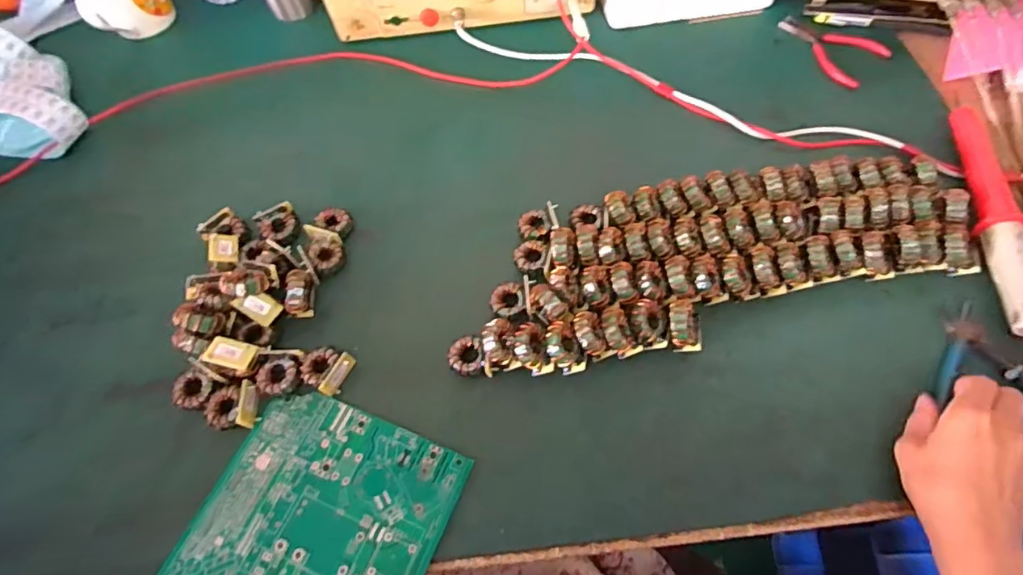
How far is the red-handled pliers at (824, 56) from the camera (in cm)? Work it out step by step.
Edge pixels: (777, 27), (891, 57)
Actual size parallel to the image plane ≈ 14.0 cm
Apparent size = √((891 - 777)² + (57 - 27)²) = 118 px
Focal length ≈ 530 px
Depth = focal length · actual size / apparent size = 530 · 14.0 / 118 = 62.9 cm
